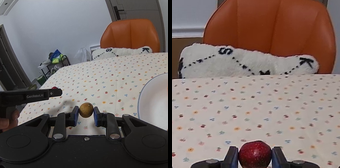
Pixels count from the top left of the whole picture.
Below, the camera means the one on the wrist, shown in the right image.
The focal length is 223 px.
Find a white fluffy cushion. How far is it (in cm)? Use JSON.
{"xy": [249, 61], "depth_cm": 73.4}
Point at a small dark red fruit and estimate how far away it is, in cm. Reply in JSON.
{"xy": [254, 160], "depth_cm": 14.3}
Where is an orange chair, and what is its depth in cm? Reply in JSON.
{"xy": [270, 31], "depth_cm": 81.4}
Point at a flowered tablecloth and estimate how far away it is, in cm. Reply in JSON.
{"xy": [246, 109], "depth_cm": 39.1}
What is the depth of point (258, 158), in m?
0.144
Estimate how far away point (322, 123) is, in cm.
37.6
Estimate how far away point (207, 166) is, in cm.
10.2
